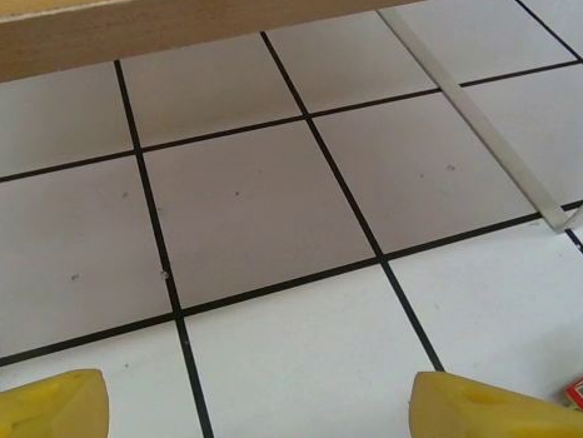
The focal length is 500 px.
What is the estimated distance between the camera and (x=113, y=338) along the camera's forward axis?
20.7cm

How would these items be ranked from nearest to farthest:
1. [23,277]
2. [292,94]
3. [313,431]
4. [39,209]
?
[313,431] < [23,277] < [39,209] < [292,94]

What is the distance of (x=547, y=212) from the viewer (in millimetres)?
267

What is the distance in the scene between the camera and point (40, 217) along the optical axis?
23.7 centimetres

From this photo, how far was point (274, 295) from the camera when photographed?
0.742ft

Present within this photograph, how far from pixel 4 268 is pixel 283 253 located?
0.430 ft

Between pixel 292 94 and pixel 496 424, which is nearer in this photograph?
pixel 496 424

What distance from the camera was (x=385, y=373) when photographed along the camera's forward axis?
0.212 meters

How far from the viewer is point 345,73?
1.047ft

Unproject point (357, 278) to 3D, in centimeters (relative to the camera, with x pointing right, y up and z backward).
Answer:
(3.0, -2.8, -23.6)

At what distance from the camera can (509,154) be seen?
29.0 centimetres

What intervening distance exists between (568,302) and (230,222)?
0.163 meters

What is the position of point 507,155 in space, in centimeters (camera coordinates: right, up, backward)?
(12.2, 3.6, -28.9)

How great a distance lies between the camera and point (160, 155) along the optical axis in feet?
0.874

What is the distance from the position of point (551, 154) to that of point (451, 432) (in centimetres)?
25.8

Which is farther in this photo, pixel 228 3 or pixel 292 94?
pixel 292 94

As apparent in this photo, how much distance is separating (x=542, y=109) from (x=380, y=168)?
0.392 feet

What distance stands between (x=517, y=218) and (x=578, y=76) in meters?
0.137

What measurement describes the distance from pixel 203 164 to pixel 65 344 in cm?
11.5

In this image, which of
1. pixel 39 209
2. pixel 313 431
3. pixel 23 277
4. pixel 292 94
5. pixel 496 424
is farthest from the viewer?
pixel 292 94

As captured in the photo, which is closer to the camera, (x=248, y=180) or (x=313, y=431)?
(x=313, y=431)

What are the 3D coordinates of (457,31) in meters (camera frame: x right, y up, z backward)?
(0.116, 0.131, -0.354)

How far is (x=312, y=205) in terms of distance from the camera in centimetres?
25.7
